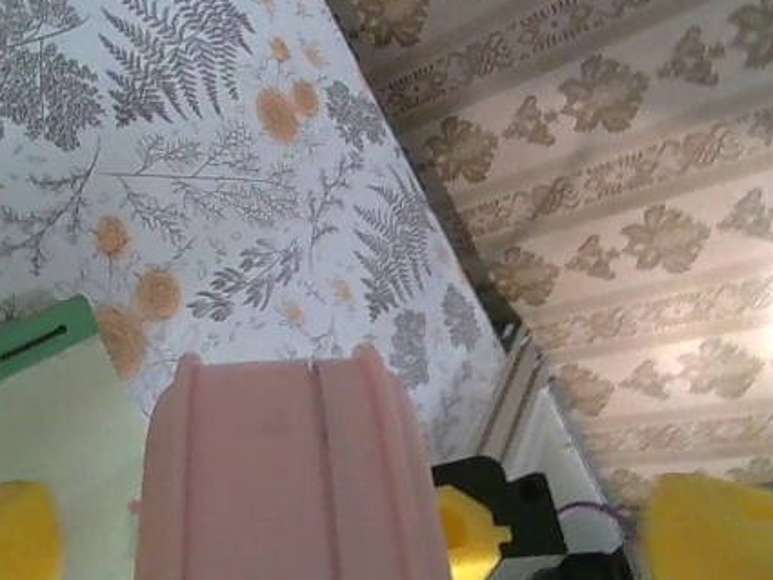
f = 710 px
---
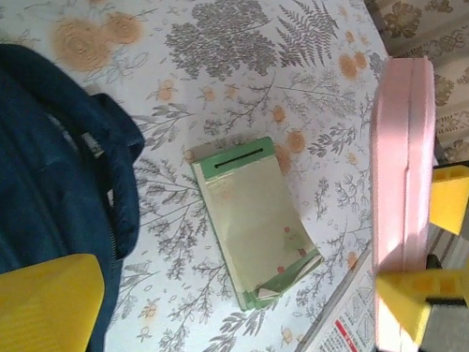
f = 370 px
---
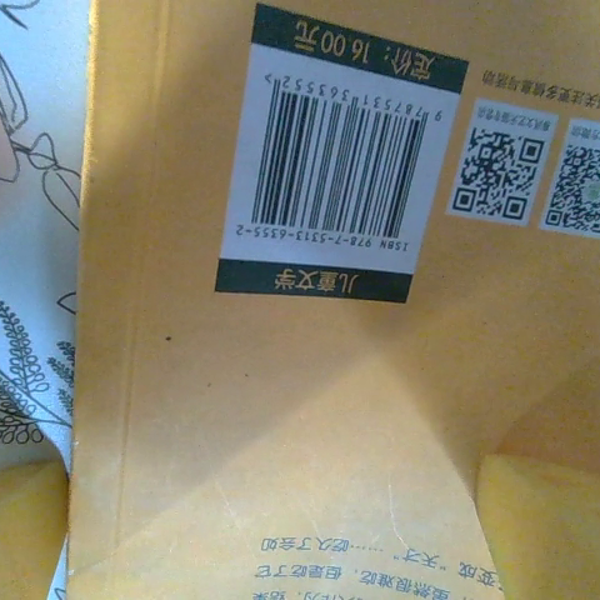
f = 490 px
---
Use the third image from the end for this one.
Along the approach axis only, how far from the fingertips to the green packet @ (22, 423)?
156 millimetres
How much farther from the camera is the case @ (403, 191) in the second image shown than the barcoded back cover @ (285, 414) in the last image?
101 millimetres
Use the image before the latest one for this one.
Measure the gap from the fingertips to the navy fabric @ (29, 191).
169 millimetres
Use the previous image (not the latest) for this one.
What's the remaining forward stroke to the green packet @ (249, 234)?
196 millimetres
